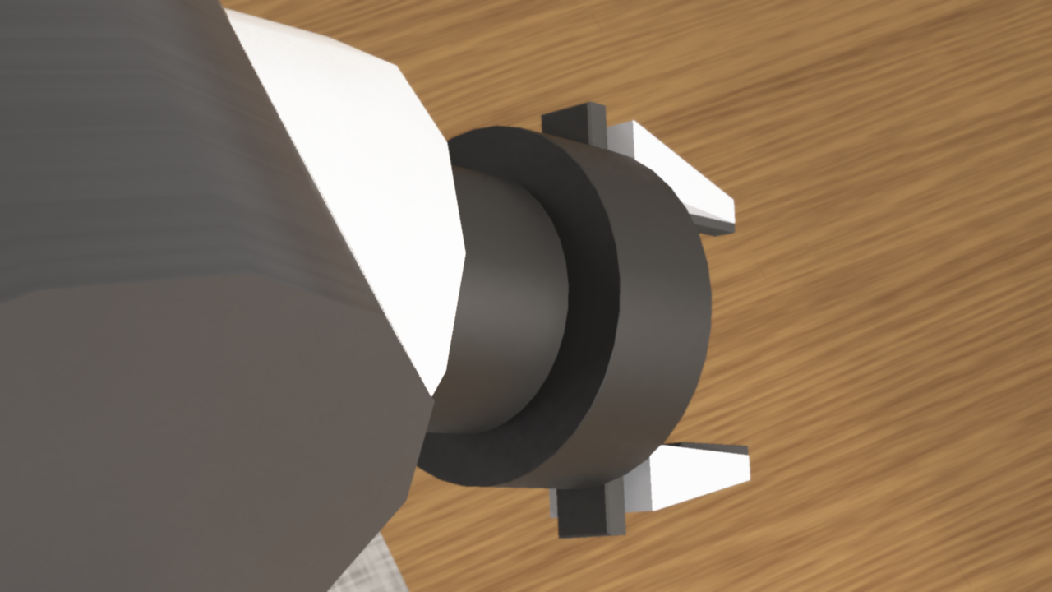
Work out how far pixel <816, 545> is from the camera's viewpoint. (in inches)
About 66.2 inches.
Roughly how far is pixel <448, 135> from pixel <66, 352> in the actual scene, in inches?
Around 70.2 inches.
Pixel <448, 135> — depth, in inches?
It's 77.3 inches away.
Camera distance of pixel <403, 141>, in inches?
Roughly 10.7 inches.
